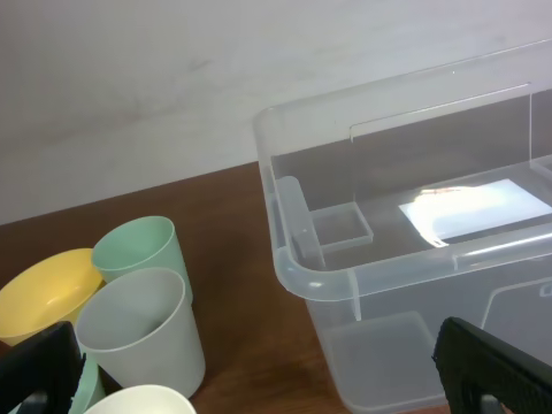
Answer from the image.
Input: whats the distance to the green cup seen at [139, 246] from the gripper fingers
Output: around 29.2 cm
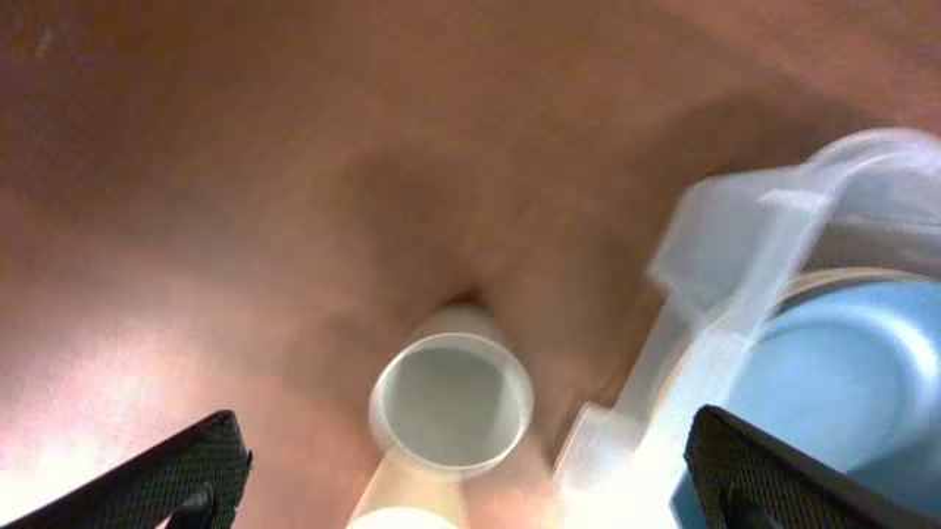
Input: whats the distance to the white cup seen at [452, 391] from the gripper fingers
Output: around 21.2 cm
